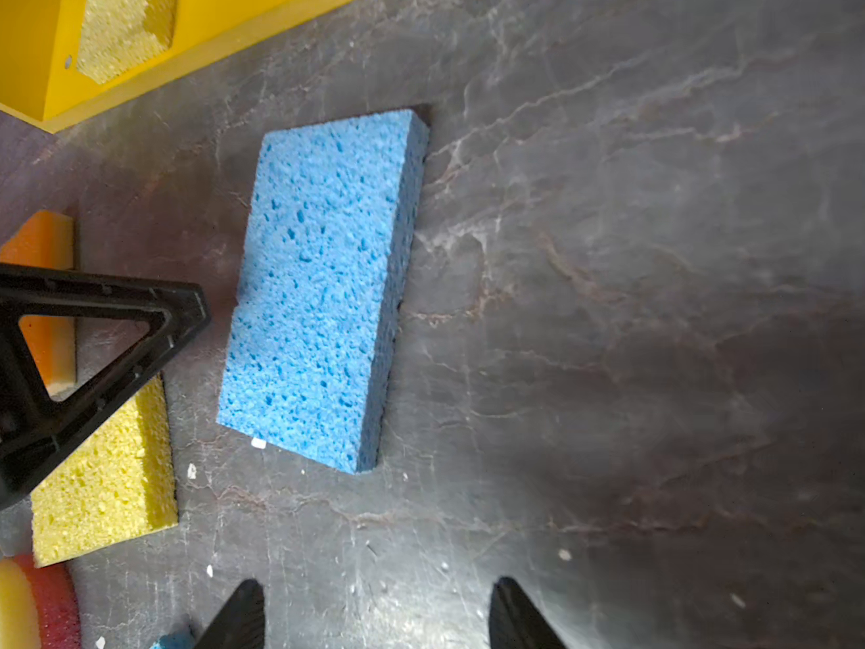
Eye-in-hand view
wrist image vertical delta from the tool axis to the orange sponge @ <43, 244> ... up by 1.8 cm
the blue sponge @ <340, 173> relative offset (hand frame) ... left by 1.2 cm, then up by 7.1 cm, then forward by 11.6 cm
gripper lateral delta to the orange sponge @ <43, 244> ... left by 22.1 cm
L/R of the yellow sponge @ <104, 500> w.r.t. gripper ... left
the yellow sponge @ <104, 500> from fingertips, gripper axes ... left by 13.8 cm, then down by 7.6 cm, then forward by 11.0 cm
